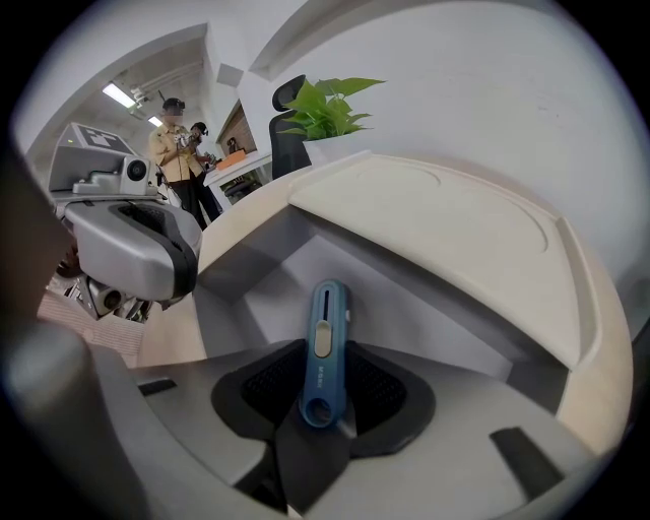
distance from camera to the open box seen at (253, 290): 16.1 cm
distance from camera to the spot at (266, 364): 6.8 cm
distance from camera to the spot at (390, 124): 48.5 cm
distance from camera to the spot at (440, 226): 8.3 cm
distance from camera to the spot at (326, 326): 10.6 cm
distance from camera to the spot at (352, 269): 15.1 cm
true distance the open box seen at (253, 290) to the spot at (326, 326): 10.0 cm
